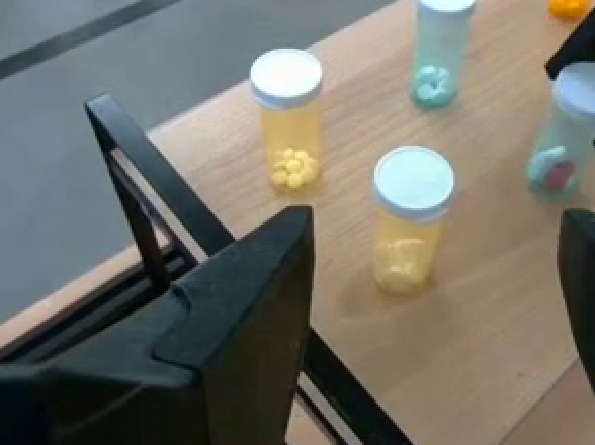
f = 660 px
(1) How wide must the gripper open to fit around the white cap located at (413,170)?
Solution: roughly 2.6 cm
